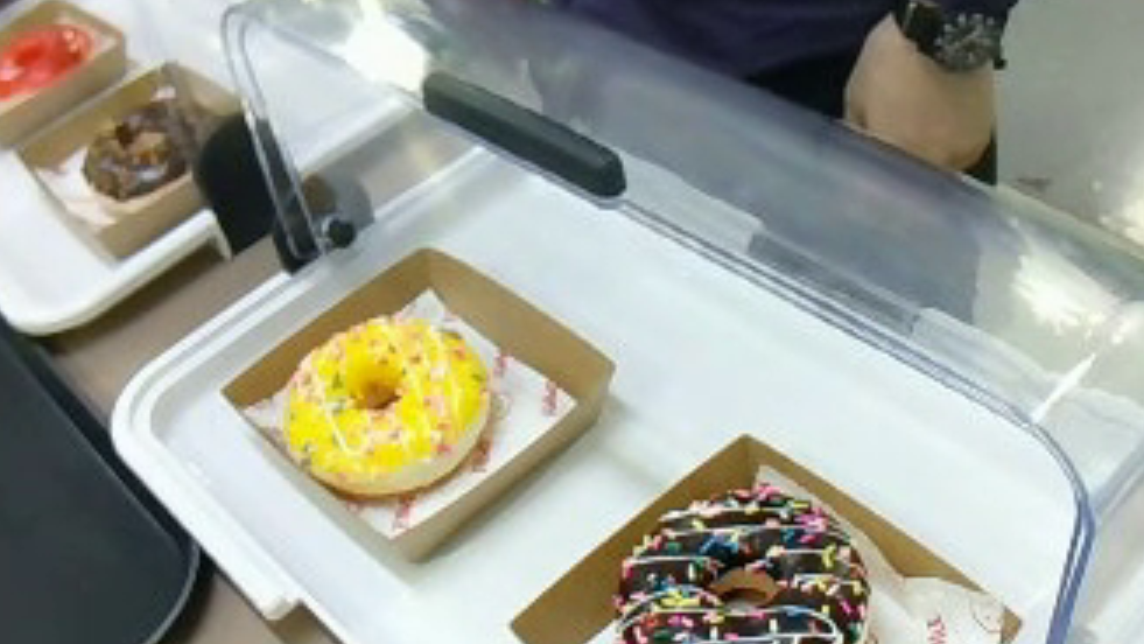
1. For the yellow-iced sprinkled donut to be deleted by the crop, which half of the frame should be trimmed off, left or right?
left
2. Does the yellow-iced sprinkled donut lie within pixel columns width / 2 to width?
no
